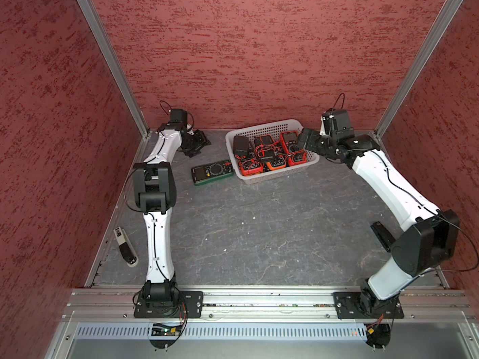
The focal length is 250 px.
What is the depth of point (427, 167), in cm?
94.2
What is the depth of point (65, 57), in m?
0.741
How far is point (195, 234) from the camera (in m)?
0.896
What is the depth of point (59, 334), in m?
0.717
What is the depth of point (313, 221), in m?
0.935
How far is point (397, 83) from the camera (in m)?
1.062
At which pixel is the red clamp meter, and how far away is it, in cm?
(296, 154), 101.5 cm
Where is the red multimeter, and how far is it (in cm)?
(249, 166), 98.1 cm
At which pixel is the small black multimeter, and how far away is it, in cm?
(265, 147), 96.9 cm
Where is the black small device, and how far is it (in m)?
(240, 145), 1.061 m
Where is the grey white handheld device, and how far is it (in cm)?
(130, 257), 80.8 cm
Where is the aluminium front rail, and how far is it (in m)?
(218, 303), 0.770 m
